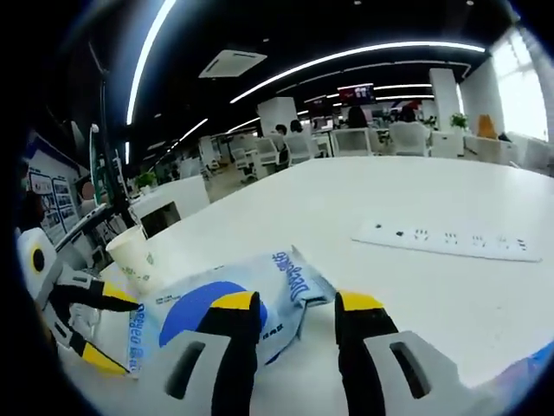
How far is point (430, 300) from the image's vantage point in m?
0.112

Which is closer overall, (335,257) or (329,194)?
(335,257)

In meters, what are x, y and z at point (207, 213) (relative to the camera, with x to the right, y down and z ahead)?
(-0.235, 0.010, 0.480)

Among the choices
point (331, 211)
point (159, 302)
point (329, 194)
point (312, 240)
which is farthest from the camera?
point (329, 194)

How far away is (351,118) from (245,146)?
3552 millimetres

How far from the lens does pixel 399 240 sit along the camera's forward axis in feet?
0.657

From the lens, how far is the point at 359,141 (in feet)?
6.607

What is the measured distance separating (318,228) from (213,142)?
17.766 feet

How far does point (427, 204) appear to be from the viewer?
0.837ft

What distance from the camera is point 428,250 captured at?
0.167 metres

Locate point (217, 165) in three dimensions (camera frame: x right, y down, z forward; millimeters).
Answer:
(-2015, -1230, 4697)

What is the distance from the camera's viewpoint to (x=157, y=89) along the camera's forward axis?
2.246 meters

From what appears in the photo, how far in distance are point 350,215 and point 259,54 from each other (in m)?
3.712

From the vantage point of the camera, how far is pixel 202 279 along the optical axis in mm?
181

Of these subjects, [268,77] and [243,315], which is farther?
[268,77]

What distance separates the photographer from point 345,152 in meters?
2.161

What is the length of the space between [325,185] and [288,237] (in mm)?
242
